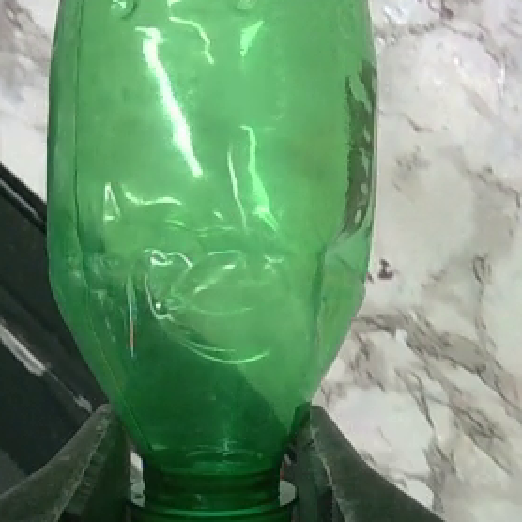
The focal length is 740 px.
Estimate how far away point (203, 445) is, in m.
0.129
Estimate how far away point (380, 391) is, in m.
0.378
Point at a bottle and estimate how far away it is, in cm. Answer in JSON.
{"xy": [211, 194], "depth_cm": 12.3}
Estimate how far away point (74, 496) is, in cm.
9.6
